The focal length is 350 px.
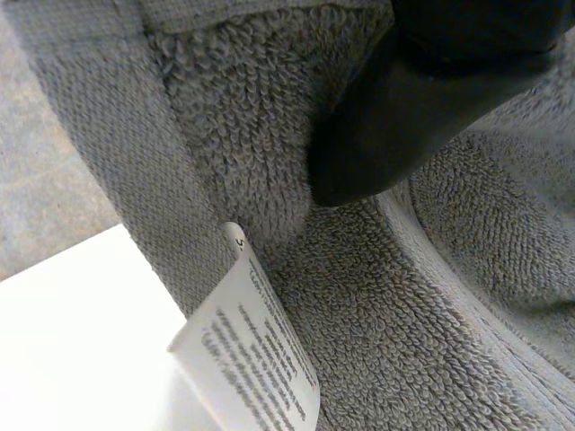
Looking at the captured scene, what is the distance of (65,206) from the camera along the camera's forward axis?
1.795 ft

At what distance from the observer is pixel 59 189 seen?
538 mm

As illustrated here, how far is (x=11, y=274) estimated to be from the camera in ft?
1.75

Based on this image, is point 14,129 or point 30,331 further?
point 14,129

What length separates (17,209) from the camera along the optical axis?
0.52 meters

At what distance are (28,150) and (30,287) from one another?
0.20 m

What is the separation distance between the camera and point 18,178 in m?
0.51

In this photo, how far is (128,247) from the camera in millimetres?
487

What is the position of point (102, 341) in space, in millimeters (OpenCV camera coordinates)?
(-166, 110, 313)

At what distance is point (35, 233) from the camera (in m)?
0.54

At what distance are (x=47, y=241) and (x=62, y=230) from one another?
28 mm

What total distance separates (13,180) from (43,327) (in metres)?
0.26

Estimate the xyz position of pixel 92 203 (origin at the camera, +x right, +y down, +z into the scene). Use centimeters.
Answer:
(-31.6, -2.4, 56.5)

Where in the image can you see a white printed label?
[251,359]

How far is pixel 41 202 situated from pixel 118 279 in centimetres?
23.7

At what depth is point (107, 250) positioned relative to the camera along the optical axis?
19.76 inches
